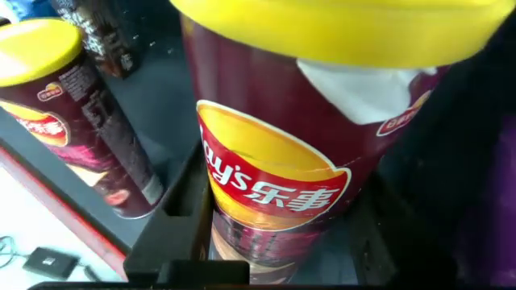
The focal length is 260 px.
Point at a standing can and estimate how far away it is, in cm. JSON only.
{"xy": [72, 121], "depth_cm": 18.8}
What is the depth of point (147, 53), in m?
0.543
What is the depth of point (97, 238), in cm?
31.8
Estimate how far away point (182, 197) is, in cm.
9.0
